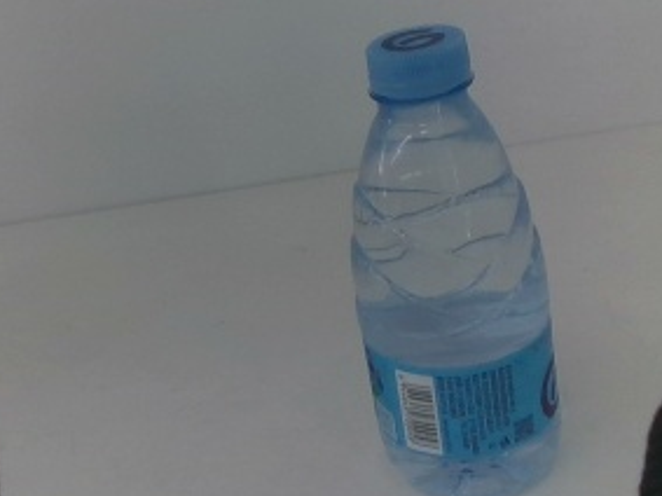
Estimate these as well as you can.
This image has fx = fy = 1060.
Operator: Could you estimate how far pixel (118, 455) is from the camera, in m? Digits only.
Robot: 0.431
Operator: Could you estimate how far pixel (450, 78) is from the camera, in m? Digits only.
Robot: 0.319
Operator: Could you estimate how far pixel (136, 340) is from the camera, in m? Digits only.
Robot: 0.506
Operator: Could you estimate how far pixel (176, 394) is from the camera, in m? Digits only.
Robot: 0.464
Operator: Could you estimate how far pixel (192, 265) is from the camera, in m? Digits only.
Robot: 0.564
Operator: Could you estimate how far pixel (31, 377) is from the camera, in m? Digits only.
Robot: 0.488
